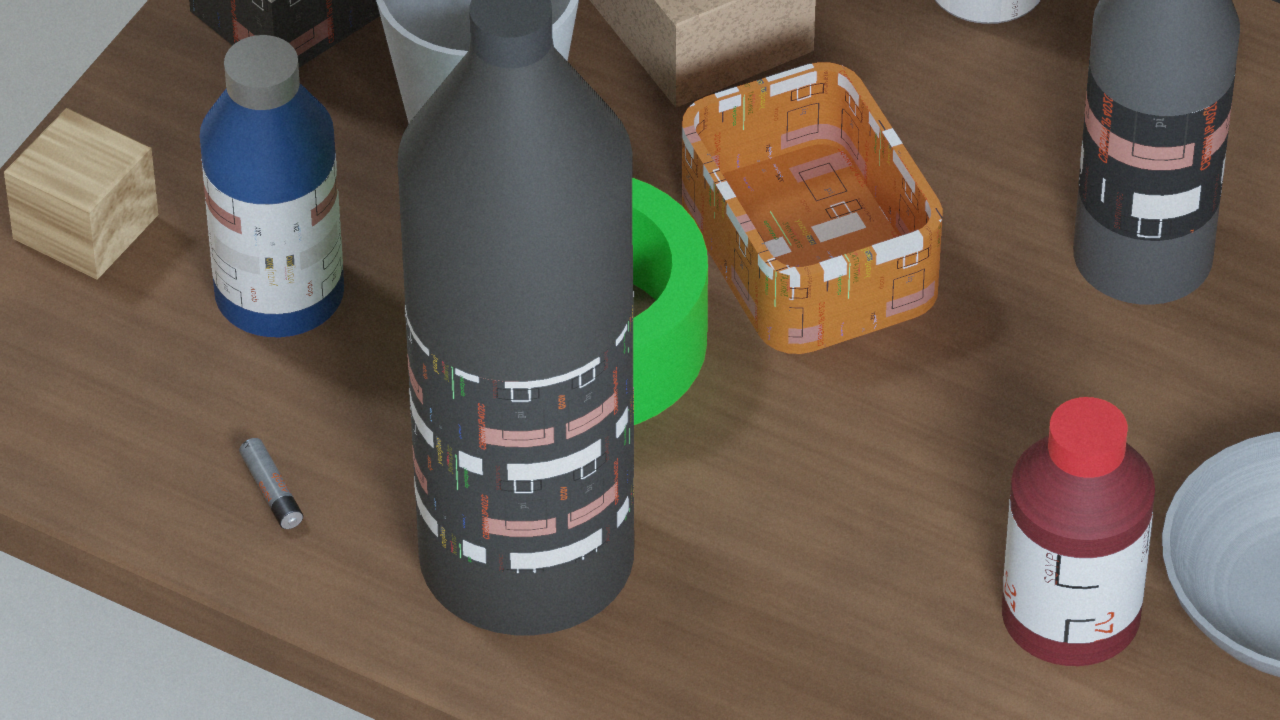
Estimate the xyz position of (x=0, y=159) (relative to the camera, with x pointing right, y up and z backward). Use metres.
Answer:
(-0.408, 0.128, -3.363)

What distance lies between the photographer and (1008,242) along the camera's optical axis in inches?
88.94

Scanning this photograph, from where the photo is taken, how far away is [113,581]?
2155mm

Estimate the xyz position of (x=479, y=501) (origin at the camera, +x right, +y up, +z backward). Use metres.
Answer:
(-0.063, -0.055, -2.060)

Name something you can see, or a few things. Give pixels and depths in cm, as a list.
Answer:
- battery (271, 483): 215.7 cm
- tray (811, 207): 226.9 cm

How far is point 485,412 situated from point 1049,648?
25.6 centimetres

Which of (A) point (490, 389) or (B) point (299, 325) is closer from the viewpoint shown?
(A) point (490, 389)

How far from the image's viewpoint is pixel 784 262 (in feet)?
7.374

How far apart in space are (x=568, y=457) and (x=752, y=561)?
0.133 meters

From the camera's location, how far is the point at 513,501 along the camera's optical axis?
6.741 feet

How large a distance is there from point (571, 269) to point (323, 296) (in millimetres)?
278

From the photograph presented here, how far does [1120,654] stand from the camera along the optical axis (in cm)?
211.1

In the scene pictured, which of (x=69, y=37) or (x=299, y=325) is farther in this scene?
(x=69, y=37)

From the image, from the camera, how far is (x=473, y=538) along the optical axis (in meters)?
2.079

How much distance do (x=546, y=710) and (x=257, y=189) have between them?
9.80 inches

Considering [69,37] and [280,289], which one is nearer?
[280,289]

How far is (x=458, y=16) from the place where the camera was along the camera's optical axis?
2.294 m

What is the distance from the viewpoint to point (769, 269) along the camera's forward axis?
2185mm
